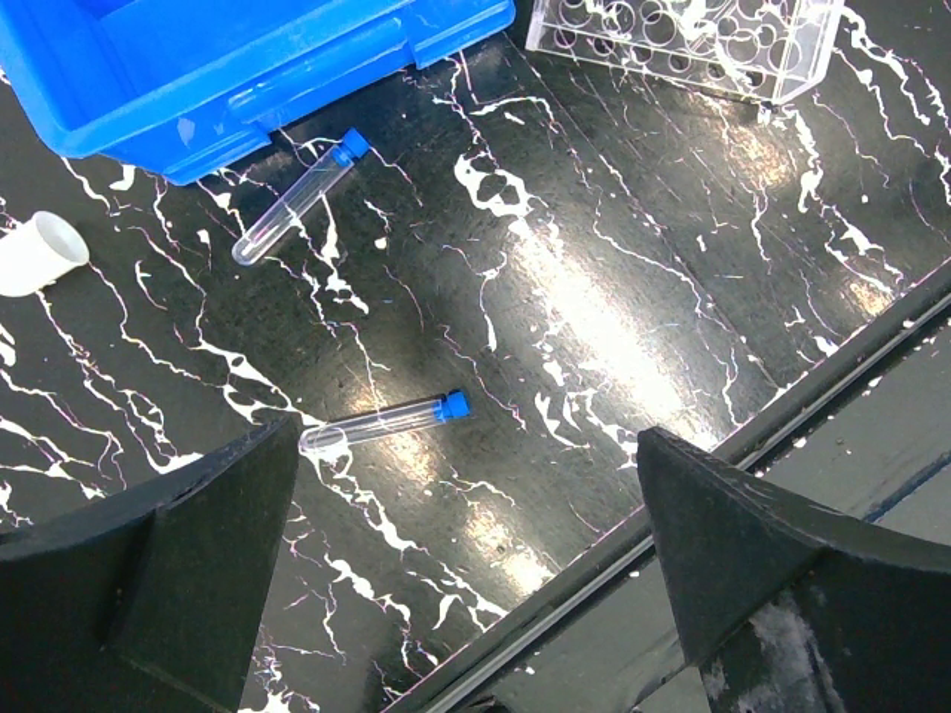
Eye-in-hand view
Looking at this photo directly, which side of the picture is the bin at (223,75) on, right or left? left
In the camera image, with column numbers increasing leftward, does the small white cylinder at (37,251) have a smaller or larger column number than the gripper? larger
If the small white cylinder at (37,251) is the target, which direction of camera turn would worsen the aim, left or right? right
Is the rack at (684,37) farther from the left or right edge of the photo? left
